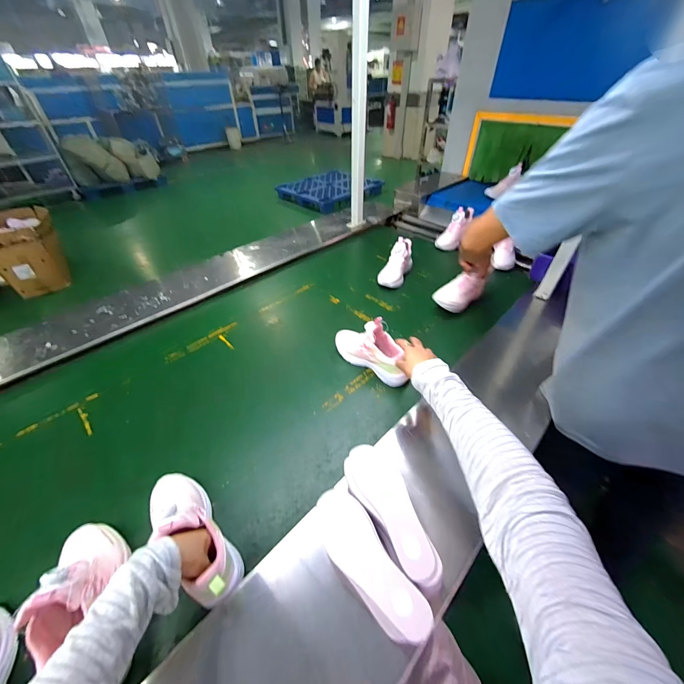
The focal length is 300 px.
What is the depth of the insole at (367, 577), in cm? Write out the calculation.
Edges: (321, 496), (422, 642)
Real span parallel to the image plane ≈ 26.6 cm
Span in pixels = sqrt((422 - 321)^2 + (642 - 496)^2) = 178 px
Distance = focal length * real span / span in pixels = 300 * 26.6 / 178 = 44.8 cm
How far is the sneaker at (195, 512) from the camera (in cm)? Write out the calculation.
Edges: (156, 481), (230, 594)
Real span parallel to the image plane ≈ 21.2 cm
Span in pixels = sqrt((230 - 156)^2 + (594 - 481)^2) = 135 px
Distance = focal length * real span / span in pixels = 300 * 21.2 / 135 = 47.1 cm
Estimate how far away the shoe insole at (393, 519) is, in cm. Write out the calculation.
Edges: (352, 449), (440, 581)
Real span parallel to the image plane ≈ 26.5 cm
Span in pixels = sqrt((440 - 352)^2 + (581 - 449)^2) = 159 px
Distance = focal length * real span / span in pixels = 300 * 26.5 / 159 = 50.0 cm
